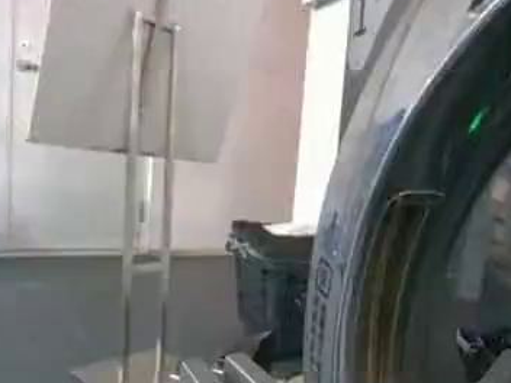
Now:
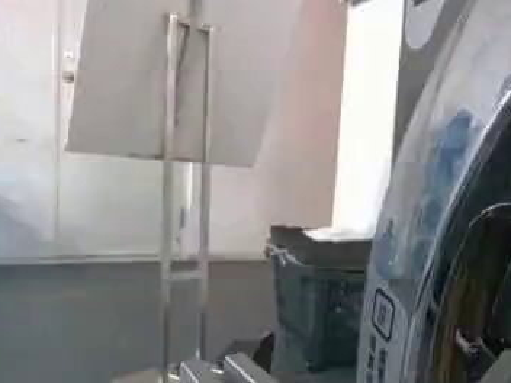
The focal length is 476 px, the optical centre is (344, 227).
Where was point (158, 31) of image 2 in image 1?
[124, 28]
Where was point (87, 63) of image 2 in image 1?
[51, 57]
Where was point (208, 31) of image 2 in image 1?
[173, 29]
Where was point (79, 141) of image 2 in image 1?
[40, 133]
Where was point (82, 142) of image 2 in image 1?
[43, 134]
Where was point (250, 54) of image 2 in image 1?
[214, 53]
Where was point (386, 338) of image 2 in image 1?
[324, 297]
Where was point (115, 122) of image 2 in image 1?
[79, 116]
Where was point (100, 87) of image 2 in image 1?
[65, 81]
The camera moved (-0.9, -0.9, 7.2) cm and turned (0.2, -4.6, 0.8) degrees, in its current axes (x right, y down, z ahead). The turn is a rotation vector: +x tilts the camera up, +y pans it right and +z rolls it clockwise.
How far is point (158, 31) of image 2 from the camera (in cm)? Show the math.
Match in image 1: (124, 28)
Lens distortion: small
With the camera's turn undone = (124, 28) rotated by (-0.2, 4.6, -0.8) degrees = (166, 39)
Disparity in x = 166 − 158 = 8 px, too small to triangulate
Estimated depth ≈ 117.2 cm
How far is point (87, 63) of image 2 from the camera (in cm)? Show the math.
Match in image 1: (51, 57)
Lens distortion: too large to triangulate
Estimated depth ≈ 108.9 cm
